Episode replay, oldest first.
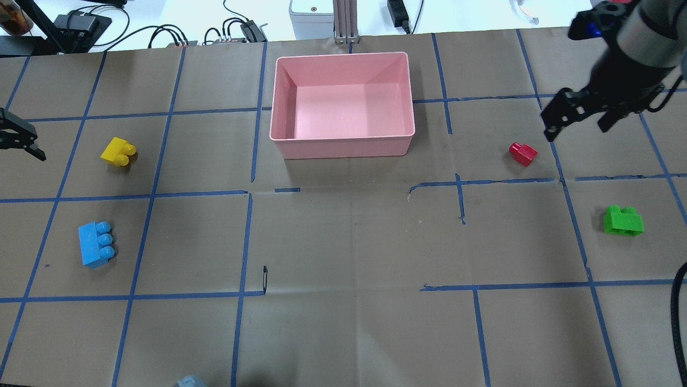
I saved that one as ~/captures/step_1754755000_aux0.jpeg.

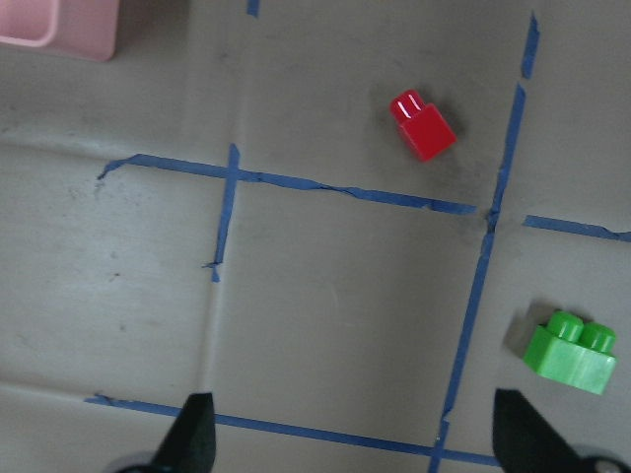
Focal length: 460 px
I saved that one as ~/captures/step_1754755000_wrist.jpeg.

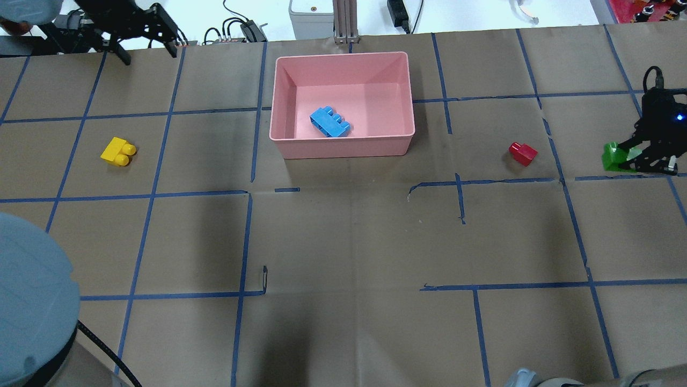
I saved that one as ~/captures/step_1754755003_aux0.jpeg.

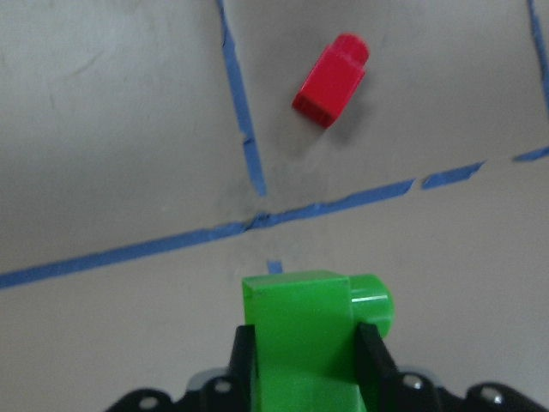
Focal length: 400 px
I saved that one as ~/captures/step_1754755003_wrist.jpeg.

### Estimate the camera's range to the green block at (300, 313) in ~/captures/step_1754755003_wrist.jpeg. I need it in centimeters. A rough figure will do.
14 cm

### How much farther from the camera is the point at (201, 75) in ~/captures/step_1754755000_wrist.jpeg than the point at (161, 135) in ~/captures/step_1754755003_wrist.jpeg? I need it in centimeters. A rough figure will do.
12 cm

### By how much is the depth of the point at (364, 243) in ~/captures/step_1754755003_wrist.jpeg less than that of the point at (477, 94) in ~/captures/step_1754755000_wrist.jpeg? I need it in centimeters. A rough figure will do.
11 cm

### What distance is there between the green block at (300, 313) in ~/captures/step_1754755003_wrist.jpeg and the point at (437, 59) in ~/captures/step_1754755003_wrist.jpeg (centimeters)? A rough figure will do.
25 cm

